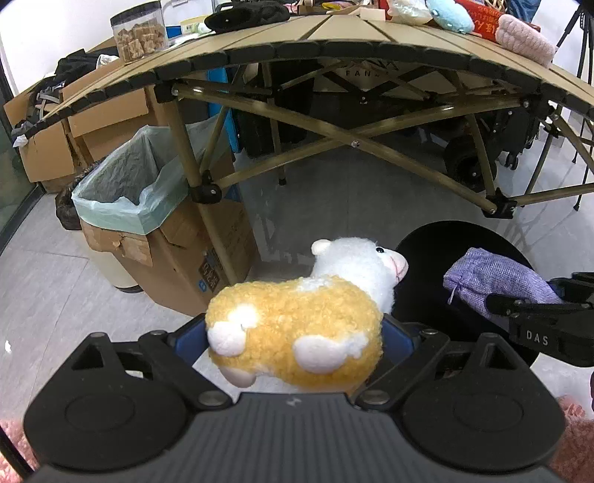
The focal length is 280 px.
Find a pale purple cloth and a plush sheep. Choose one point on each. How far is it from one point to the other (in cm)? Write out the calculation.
Pale purple cloth: pixel (481, 274), depth: about 22.0 cm
Plush sheep: pixel (310, 333), depth: about 10.6 cm
Difference in the image plane: about 17.2 cm
Depth difference = 22.0 - 10.6 = 11.4 cm
Straight-line distance = sqrt(difference in the image plane^2 + depth difference^2) = sqrt(17.2^2 + 11.4^2) = 20.6 cm
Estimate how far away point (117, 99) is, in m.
0.60
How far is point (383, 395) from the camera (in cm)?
5.9
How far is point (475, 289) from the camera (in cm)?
22.2
